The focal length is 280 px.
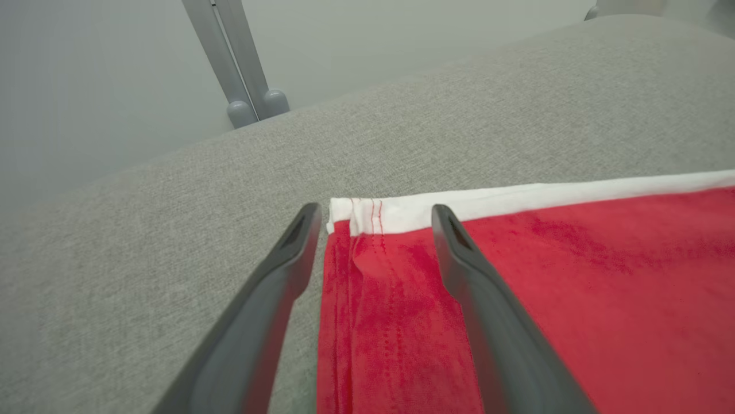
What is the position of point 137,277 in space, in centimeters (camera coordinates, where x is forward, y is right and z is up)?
(13.8, -11.5, -4.1)

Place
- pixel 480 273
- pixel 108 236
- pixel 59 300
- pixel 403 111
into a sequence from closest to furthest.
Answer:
1. pixel 480 273
2. pixel 59 300
3. pixel 108 236
4. pixel 403 111

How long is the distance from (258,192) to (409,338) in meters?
0.122

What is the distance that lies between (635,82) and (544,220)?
9.29 inches

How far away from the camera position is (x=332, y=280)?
5.18 inches

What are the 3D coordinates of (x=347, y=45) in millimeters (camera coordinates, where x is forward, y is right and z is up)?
(497, -33, 271)

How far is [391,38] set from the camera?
526 mm

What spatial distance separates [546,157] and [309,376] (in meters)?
0.188

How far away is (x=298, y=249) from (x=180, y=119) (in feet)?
1.618

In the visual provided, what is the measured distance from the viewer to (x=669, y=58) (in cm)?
30.4

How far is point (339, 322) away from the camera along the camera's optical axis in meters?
0.114

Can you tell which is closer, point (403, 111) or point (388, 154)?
point (388, 154)

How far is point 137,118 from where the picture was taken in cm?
42.6

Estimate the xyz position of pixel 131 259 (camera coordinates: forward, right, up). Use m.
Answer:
(0.146, -0.124, -0.033)

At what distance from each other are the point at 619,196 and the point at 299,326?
0.190 metres

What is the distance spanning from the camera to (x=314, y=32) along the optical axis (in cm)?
46.0

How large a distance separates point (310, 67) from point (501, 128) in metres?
0.393

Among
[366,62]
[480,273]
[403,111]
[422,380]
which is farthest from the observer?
[366,62]

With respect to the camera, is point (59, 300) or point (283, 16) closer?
point (59, 300)

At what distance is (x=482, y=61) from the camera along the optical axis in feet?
0.992

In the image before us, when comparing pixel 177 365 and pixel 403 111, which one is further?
pixel 403 111

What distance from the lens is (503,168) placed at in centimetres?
17.9

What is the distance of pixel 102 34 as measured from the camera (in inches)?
13.59
